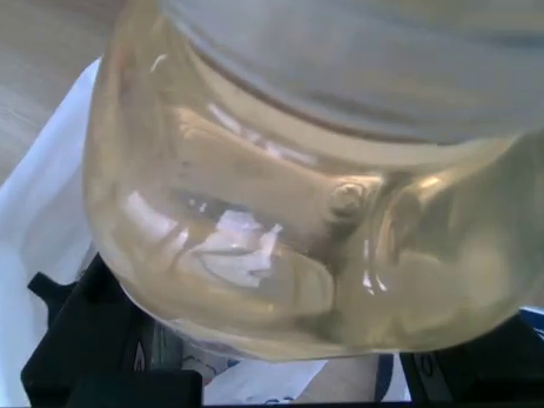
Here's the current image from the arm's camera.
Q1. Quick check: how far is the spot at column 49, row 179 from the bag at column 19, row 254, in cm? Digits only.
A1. 5.7

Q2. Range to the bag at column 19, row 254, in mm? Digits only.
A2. 237

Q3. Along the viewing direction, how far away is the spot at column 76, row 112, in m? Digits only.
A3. 0.282

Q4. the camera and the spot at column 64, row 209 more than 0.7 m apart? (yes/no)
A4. no

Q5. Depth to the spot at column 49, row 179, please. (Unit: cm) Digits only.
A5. 26.0

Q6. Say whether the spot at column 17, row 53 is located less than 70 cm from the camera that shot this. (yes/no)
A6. yes

